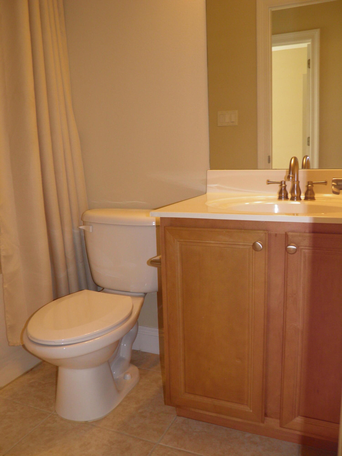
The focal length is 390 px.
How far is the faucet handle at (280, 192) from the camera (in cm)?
149.6
